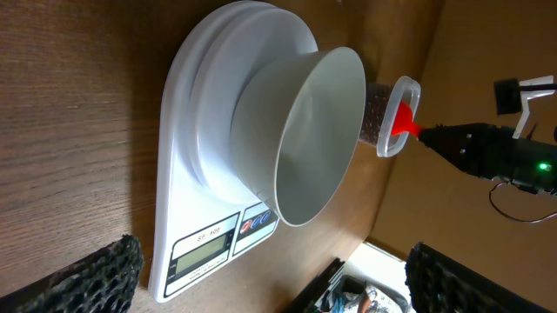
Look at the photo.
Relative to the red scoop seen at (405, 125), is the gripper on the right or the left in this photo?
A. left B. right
A
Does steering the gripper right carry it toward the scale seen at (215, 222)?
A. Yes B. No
B
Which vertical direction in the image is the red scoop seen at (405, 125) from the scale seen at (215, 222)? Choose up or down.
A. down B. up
B
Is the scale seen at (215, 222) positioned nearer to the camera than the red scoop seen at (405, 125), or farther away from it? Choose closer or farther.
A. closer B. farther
A
